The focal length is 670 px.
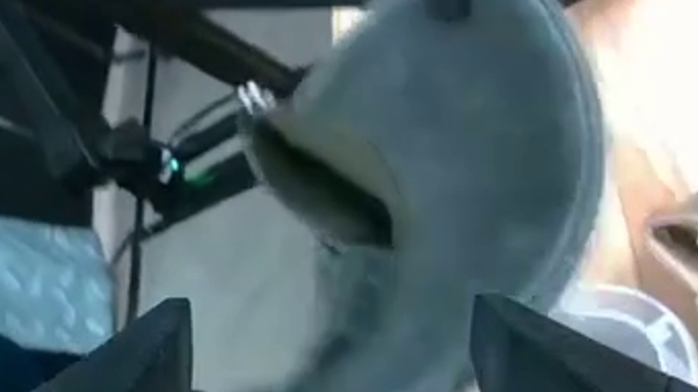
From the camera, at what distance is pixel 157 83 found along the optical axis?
278.0cm

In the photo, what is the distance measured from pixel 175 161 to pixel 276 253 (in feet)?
3.977

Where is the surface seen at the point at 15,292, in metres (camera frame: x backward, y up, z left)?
(-2.187, -0.333, 1.153)

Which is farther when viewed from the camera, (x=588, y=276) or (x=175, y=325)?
(x=588, y=276)

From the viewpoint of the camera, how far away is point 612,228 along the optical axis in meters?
0.443

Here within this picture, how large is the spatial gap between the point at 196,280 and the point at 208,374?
0.339 metres

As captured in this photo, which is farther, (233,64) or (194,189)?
(194,189)

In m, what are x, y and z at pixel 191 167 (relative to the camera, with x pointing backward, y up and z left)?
(-0.768, 0.033, 0.184)

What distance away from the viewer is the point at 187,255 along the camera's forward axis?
7.449 ft

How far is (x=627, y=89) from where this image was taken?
467mm

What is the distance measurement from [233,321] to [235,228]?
12.19 inches

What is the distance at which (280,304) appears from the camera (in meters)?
1.868

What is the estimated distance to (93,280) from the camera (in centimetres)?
243.3

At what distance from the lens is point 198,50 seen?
529mm

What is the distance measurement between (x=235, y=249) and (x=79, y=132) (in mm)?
1447

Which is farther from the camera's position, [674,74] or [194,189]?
[194,189]

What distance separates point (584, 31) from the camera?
50.3cm
